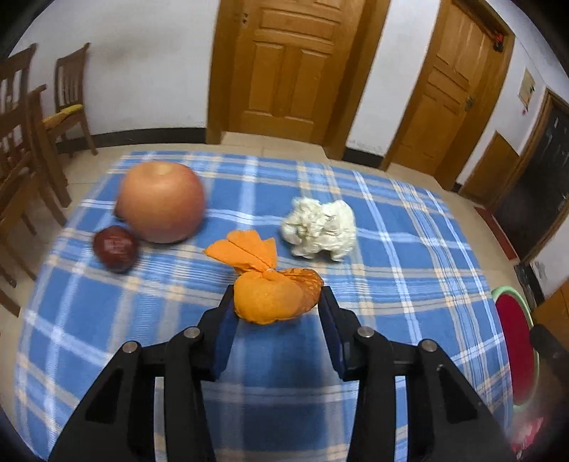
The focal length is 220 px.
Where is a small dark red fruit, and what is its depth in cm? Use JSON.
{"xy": [116, 247], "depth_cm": 13.1}
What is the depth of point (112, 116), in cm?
105.4
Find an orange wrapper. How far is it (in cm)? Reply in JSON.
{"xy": [274, 297], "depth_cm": 10.0}
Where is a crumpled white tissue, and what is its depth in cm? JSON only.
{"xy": [320, 233], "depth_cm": 16.2}
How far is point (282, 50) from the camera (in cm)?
107.7
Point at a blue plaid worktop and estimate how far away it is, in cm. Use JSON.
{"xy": [409, 249], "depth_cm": 21.6}
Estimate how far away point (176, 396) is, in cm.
4.3
